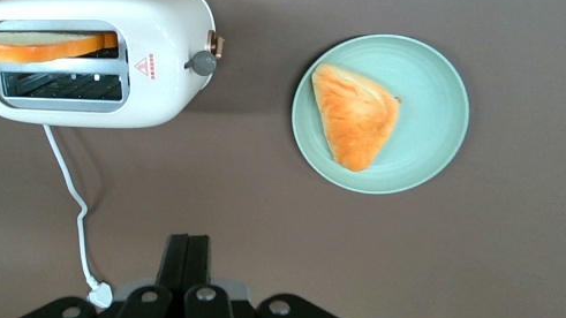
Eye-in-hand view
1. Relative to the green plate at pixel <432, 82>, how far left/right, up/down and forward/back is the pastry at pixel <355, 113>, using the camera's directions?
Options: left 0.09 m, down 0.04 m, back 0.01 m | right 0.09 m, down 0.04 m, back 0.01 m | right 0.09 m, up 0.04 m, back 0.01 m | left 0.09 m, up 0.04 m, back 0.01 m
left 0.09 m, down 0.04 m, back 0.01 m
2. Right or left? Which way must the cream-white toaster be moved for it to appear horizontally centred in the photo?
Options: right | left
right
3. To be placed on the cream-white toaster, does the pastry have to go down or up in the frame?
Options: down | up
up
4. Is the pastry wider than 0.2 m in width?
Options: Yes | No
No
